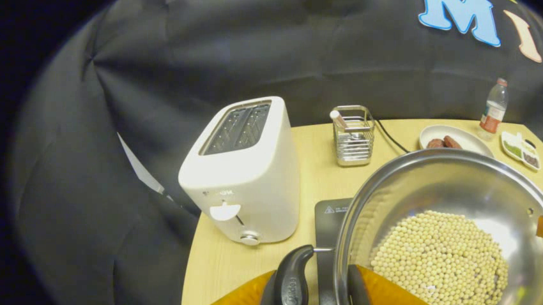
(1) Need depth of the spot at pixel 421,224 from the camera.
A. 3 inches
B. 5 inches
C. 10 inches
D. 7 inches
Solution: D
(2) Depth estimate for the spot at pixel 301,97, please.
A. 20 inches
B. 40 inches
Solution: A
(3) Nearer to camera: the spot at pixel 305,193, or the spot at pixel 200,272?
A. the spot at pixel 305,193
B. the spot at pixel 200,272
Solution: B
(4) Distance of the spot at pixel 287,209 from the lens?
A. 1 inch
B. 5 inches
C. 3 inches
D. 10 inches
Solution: D
